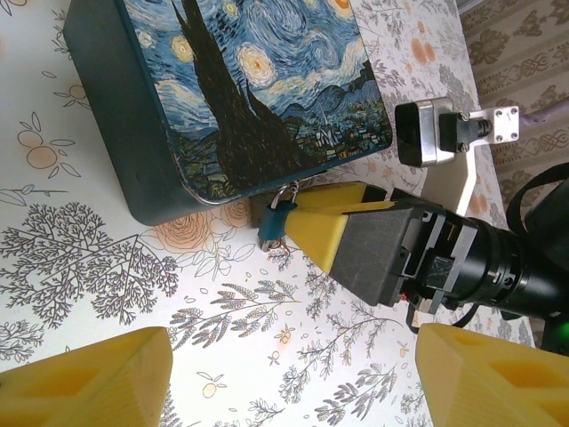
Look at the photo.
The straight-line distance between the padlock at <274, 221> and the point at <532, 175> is 24 inches.
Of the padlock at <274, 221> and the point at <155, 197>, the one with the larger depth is the padlock at <274, 221>.
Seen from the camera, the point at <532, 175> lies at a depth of 24 inches.
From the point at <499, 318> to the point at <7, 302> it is 23 inches.
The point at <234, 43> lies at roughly 7 inches from the camera.
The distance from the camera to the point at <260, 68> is 7 inches.
